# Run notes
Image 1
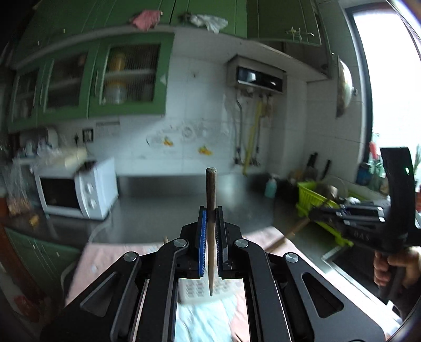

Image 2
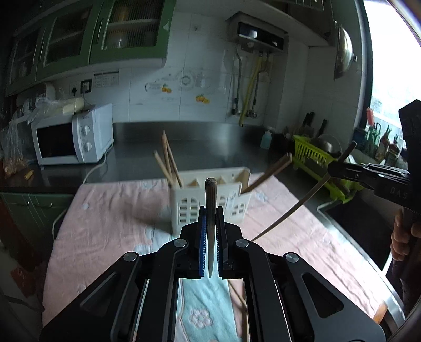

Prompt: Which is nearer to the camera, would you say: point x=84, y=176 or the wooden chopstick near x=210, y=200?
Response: The wooden chopstick near x=210, y=200.

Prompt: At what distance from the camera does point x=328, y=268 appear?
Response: 278 millimetres.

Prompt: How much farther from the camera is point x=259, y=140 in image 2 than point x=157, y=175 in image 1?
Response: 222 millimetres.

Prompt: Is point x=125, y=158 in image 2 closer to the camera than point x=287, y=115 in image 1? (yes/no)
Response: Yes.

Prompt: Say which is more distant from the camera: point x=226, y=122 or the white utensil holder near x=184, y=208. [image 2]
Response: Point x=226, y=122.

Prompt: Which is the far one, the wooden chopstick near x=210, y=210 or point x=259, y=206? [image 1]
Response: Point x=259, y=206.

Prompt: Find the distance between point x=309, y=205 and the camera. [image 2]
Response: 552 millimetres.

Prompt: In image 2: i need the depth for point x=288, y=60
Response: 855 millimetres.

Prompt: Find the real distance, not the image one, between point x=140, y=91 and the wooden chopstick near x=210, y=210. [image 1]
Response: 766 millimetres.

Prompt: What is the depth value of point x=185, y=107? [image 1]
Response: 957 millimetres.

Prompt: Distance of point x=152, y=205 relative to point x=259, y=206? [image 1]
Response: 630 millimetres.

